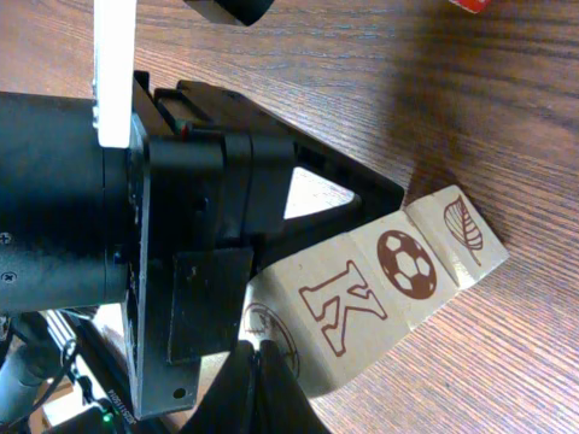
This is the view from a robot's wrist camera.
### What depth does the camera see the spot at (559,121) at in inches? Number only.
4.9

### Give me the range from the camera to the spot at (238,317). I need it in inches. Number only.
3.4

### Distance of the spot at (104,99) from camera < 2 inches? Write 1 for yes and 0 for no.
0

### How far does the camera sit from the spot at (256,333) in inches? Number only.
4.0

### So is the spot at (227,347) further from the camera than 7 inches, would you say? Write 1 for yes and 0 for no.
0

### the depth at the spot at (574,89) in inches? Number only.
4.8

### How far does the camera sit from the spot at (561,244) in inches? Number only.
5.2

